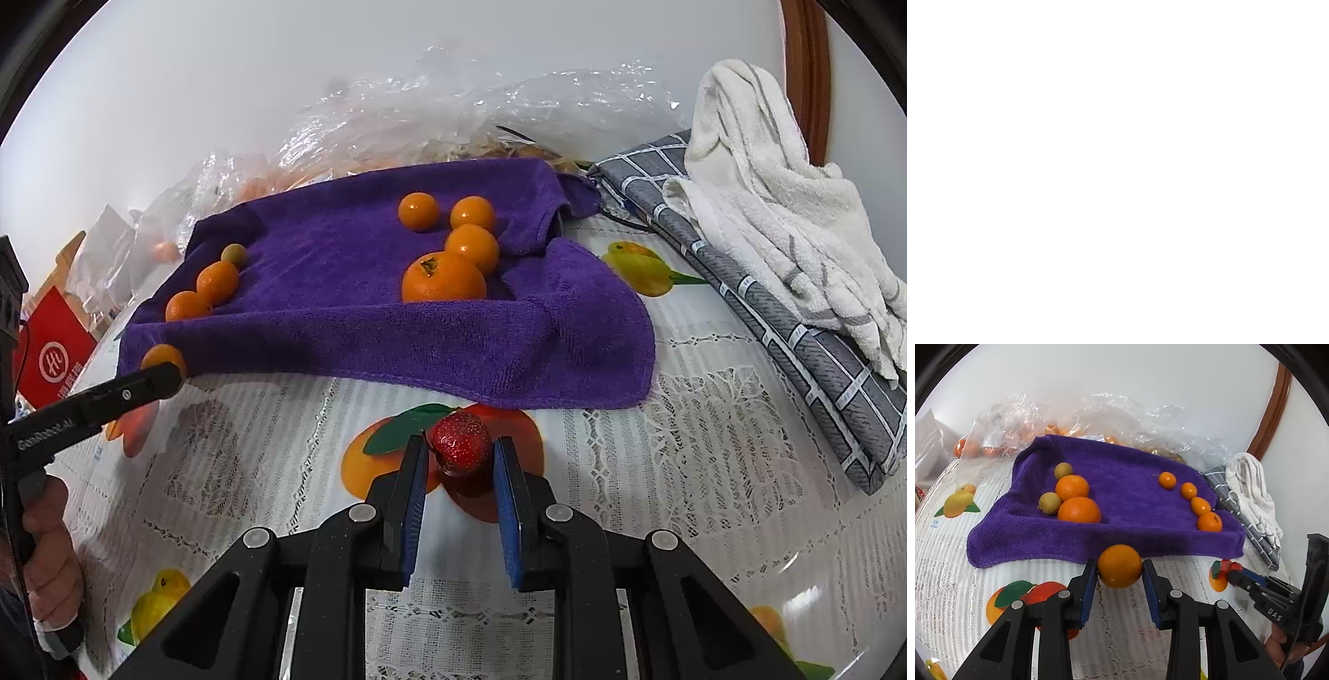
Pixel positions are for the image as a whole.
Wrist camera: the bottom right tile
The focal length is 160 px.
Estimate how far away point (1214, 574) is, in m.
0.18
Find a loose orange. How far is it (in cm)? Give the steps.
Position in the image: (1119, 566)
Edges: (1099, 573), (1142, 559)
Size in the image = √((1142 − 1099)² + (573 − 559)²) = 45 px
Physical size ≈ 3.3 cm
Depth = focal length × physical size / size in the image = 160 × 3.3 / 45 = 11.7 cm
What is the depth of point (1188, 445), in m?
0.30
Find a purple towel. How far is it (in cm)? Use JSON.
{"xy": [1122, 499], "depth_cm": 22.0}
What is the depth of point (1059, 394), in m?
0.25
